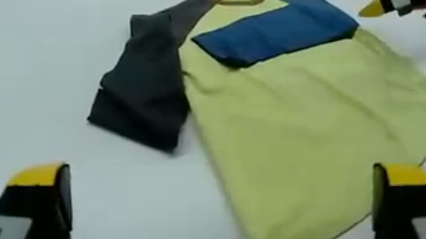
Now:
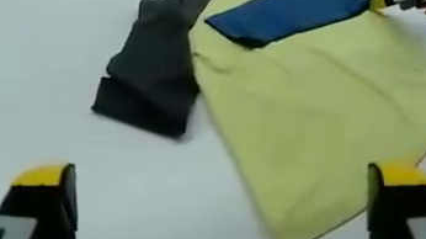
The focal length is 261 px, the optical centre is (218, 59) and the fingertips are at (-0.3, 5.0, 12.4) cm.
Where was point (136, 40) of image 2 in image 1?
[128, 57]
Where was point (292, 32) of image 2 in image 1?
[279, 53]
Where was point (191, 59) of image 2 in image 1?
[182, 77]
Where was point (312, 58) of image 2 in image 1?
[299, 79]
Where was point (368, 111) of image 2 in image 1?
[356, 131]
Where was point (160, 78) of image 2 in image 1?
[151, 96]
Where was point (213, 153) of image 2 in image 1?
[201, 171]
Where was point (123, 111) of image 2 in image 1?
[118, 124]
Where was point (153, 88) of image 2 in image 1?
[144, 106]
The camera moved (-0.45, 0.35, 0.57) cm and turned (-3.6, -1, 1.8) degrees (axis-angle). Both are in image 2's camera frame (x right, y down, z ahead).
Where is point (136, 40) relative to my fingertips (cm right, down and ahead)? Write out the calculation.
Same point in image 1: (128, 57)
Lens distortion: small
With the camera's turn undone = (128, 57) rotated by (3.6, 1, -1.8) degrees = (133, 43)
Disparity in x = 133 − 136 = -3 px, too small to triangulate
Depth ≈ 30.9 cm
Right of the camera ≈ -10.2 cm
Down from the camera ≈ -2.4 cm
Offset = (right, down, depth) − fingertips = (-10.2, -2.4, 30.9) − (-0.3, 5.0, 12.4) = (-9.9, -7.4, 18.5) cm
If I closed now, would that point be between the fingertips? no
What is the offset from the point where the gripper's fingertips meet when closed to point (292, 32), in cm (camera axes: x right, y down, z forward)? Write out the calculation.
Same point in image 1: (279, 53)
Lens distortion: small
With the camera's turn undone = (279, 53) rotated by (3.6, 1, -1.8) degrees = (284, 34)
Disparity in x = 284 − 292 = -8 px, too small to triangulate
Depth ≈ 34.8 cm
Right of the camera ≈ 10.2 cm
Down from the camera ≈ -3.7 cm
Offset = (right, down, depth) − fingertips = (10.2, -3.7, 34.8) − (-0.3, 5.0, 12.4) = (10.5, -8.7, 22.4) cm
If I closed now, would that point be between the fingertips? no
